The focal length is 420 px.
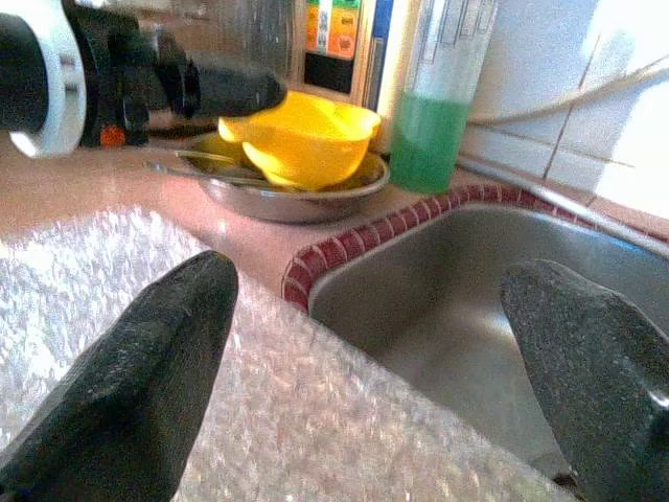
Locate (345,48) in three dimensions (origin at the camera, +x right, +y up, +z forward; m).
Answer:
(0.012, 0.188, 0.399)

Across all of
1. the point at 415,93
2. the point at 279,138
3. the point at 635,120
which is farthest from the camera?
the point at 635,120

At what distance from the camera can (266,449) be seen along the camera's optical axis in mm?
123

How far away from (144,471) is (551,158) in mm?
517

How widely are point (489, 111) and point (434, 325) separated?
0.266m

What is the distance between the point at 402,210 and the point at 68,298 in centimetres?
25.0

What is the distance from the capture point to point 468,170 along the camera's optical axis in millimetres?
474

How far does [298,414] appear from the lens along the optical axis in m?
0.135

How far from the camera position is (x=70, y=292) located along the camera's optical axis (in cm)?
18.0

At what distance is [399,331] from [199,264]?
332mm

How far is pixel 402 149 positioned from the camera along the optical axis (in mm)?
382

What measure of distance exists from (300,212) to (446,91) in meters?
0.166

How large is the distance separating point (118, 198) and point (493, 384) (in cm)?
36.8

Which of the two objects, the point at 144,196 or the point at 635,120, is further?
the point at 635,120

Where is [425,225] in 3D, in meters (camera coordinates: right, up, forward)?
(0.080, 0.018, 0.365)

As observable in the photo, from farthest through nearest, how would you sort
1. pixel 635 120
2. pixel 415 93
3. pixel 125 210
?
pixel 635 120 → pixel 415 93 → pixel 125 210

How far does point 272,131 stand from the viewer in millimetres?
289

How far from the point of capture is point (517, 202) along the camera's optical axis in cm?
42.7

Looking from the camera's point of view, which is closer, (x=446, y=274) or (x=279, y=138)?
(x=279, y=138)

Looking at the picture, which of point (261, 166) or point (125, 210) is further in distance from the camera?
point (261, 166)

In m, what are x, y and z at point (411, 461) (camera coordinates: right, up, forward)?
(0.023, -0.063, 0.124)

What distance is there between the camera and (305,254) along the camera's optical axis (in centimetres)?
26.6

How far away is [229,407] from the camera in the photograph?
0.134 meters
